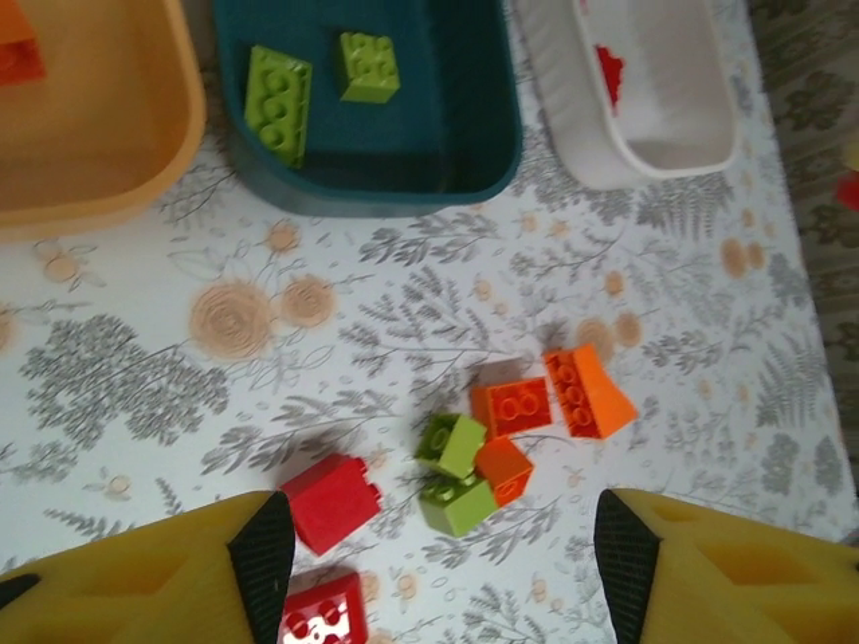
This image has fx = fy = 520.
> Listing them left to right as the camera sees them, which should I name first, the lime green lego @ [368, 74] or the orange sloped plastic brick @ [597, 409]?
the lime green lego
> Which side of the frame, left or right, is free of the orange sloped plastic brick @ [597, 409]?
left
